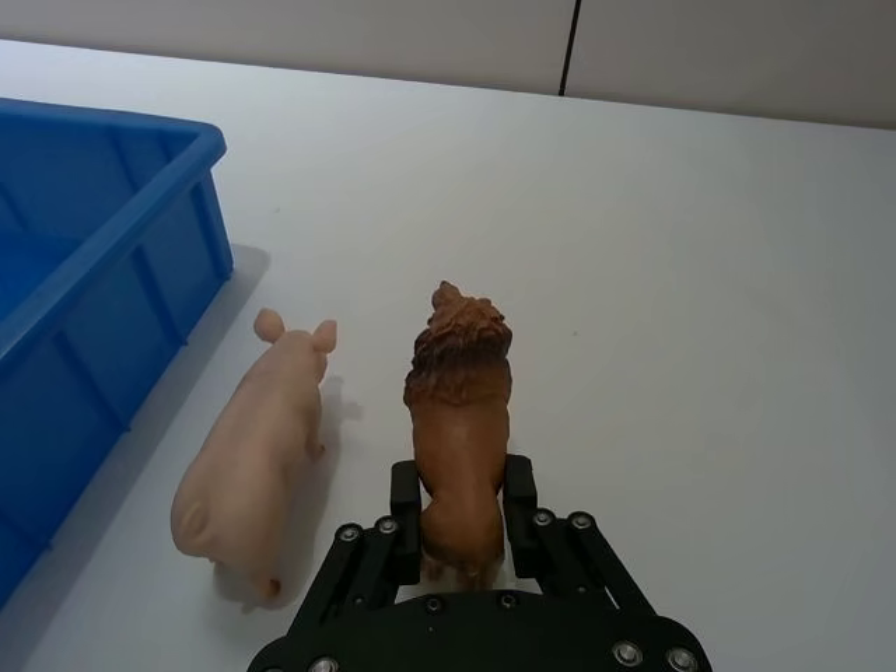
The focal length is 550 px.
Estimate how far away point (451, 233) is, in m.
0.322
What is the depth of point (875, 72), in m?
0.416
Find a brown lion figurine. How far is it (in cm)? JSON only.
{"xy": [458, 378], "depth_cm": 16.5}
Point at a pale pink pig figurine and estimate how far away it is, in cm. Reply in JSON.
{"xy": [234, 493], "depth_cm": 14.7}
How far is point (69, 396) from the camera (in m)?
0.178
